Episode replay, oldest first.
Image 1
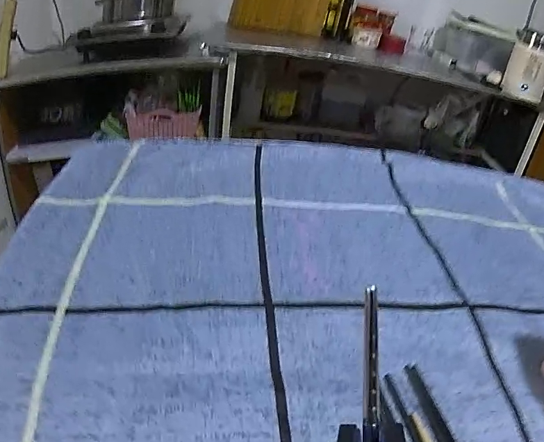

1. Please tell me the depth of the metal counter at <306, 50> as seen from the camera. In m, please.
1.170 m
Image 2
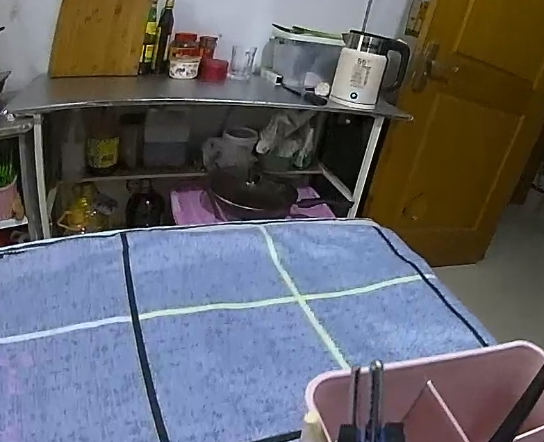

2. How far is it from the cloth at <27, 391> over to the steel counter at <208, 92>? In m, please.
1.022 m
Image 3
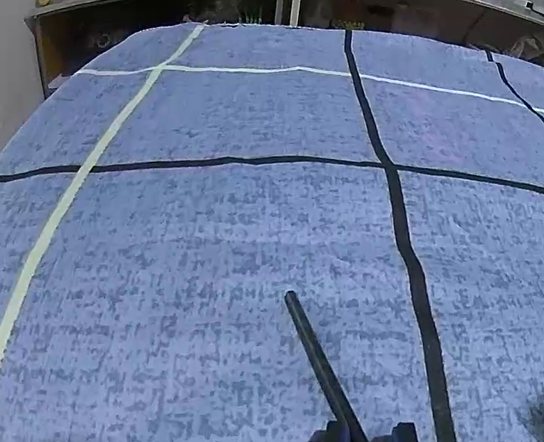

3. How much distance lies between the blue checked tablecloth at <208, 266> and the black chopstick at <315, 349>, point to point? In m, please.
0.055 m
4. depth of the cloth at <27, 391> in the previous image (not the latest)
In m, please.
0.289 m
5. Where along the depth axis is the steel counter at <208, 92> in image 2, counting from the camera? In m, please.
1.185 m
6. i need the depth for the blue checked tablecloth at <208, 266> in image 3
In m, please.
0.165 m
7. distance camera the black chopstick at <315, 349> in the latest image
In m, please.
0.136 m
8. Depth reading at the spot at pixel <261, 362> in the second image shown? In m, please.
0.350 m
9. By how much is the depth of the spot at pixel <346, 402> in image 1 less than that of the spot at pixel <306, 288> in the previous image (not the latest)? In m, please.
0.207 m
